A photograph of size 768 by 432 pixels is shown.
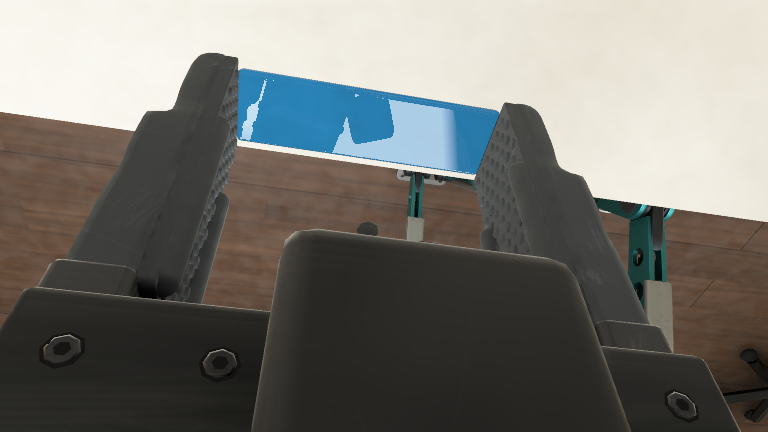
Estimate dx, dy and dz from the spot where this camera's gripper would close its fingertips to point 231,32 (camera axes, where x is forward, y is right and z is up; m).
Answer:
(0.159, -0.081, 0.077)

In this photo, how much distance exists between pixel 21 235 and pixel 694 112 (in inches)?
59.96

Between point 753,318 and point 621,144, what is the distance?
5.425 ft

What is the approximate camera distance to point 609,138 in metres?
0.37

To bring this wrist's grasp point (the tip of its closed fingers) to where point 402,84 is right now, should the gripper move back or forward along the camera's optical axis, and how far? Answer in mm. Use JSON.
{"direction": "forward", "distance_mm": 182}

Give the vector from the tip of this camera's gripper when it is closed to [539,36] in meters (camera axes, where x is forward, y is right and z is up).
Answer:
(0.163, 0.093, 0.076)

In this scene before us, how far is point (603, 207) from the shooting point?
35.15 inches

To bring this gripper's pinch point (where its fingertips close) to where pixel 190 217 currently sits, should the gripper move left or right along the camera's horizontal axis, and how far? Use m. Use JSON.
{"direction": "left", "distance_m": 0.029}

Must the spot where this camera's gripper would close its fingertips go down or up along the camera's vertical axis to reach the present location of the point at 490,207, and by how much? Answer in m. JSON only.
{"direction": "down", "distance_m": 0.023}

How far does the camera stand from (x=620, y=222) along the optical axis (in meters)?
1.41

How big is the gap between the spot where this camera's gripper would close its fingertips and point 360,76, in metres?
0.19

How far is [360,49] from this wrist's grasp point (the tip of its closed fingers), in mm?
181

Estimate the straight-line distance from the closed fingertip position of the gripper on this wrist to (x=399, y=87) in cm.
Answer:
19.1

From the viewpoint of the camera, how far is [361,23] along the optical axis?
1.025ft

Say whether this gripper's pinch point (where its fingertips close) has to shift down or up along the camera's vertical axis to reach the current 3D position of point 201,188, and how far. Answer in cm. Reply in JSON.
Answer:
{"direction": "down", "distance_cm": 2.1}

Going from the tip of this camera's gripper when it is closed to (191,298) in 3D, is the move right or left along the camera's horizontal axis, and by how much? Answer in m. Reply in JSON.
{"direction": "left", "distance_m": 0.034}

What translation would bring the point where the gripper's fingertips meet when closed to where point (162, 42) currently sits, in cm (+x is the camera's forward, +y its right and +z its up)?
(16.2, -12.0, 7.2)

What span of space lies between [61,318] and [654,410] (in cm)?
7.6

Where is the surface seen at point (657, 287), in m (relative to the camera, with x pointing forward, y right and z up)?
(0.765, 0.372, -0.097)

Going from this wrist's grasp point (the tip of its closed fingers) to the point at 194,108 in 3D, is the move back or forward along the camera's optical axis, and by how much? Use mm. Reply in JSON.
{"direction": "back", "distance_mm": 35}
